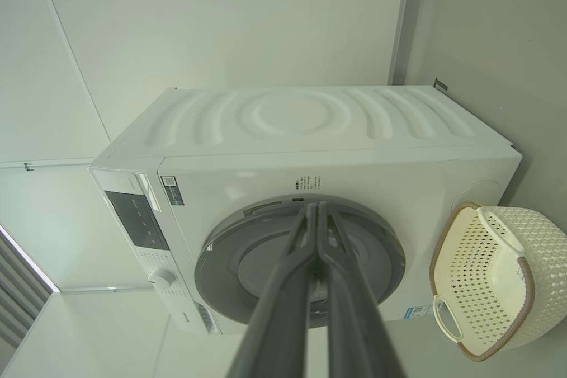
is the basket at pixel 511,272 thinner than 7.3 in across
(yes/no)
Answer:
No
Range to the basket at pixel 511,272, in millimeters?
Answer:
574 mm or so.
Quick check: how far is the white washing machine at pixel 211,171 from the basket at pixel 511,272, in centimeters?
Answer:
Roughly 63.6 cm in a straight line.
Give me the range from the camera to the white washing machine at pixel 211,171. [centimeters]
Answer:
45.2 cm, roughly.
